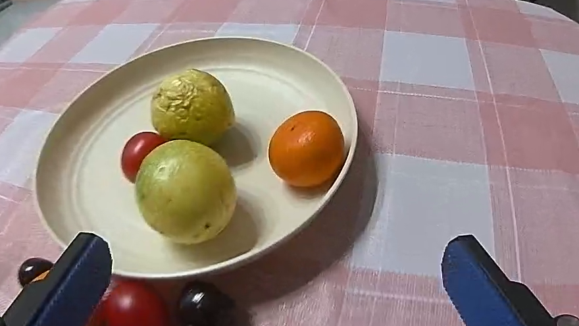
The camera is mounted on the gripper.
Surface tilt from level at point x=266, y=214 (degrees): 6
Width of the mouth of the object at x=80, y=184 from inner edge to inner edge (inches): 7
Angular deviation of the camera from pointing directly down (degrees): 43
